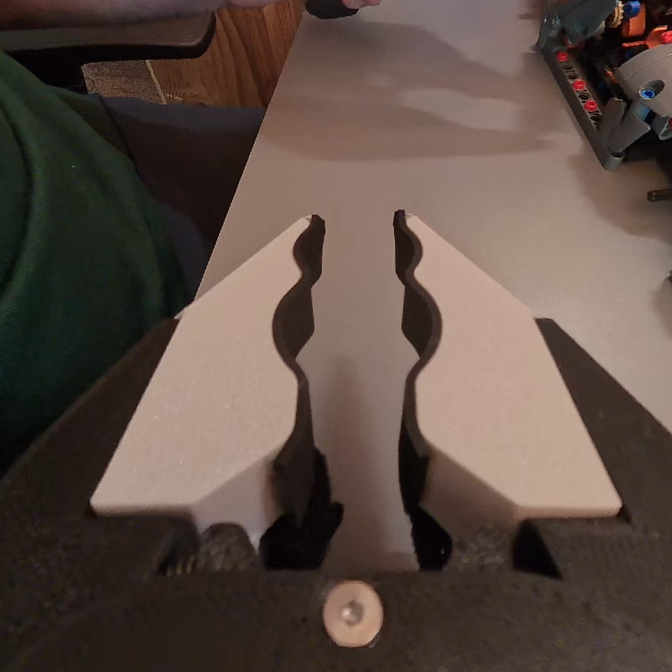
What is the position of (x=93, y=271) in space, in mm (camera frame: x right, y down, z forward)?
(-89, -25, 188)

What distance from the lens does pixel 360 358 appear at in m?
0.190

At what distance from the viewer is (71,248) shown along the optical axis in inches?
7.05

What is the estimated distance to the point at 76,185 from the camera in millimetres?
191

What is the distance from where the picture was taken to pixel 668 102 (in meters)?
0.168

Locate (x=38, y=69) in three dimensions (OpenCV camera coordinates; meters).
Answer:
(-0.258, -0.233, 0.418)

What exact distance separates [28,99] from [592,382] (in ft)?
0.735

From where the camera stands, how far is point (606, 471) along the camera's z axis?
69mm

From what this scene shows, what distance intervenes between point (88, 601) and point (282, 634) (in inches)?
0.88

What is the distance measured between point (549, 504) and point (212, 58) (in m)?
0.683

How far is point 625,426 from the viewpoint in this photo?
0.244 feet

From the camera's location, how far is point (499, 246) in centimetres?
20.6

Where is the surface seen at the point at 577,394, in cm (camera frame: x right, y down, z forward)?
(3.8, 0.9, 7.9)

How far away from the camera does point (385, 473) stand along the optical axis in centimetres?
17.2

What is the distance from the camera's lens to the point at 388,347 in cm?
19.1
